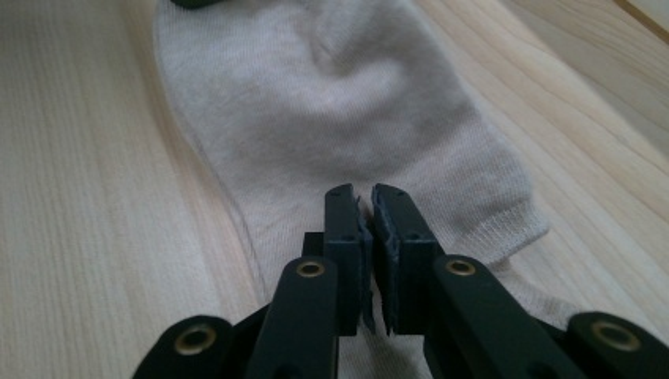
[request] Now find how far the sock located at (340, 103) is from the spot at pixel (243, 280). I need it in m. No need to be exact.
[reply] 0.06 m
[request] Now find how far the spot at pixel (172, 114) is from the spot at pixel (172, 288). I need it in m. No need to be exact.
[reply] 0.07 m
[request] Now find how far the spot at pixel (19, 296) is from the spot at pixel (24, 93). I need it in m. No need to be exact.
[reply] 0.09 m
[request] Now find how far the spot at pixel (138, 259) is from the spot at pixel (644, 32). I need it in m. No need to be exact.
[reply] 0.22 m
[request] Estimate the distance between the camera and the sock located at (340, 103). I need it in m. No need to be exact.
[reply] 0.11 m
[request] How far is the spot at pixel (172, 288) from me, looking through this camera, in m? No need to be exact.
[reply] 0.11 m
[request] Camera-to-spot at pixel (644, 32) range, in m? No need to be exact.
[reply] 0.14 m
[request] Is the spot at pixel (243, 280) nearer to the camera than the spot at pixel (172, 114), or the other way round?
[reply] the spot at pixel (243, 280)
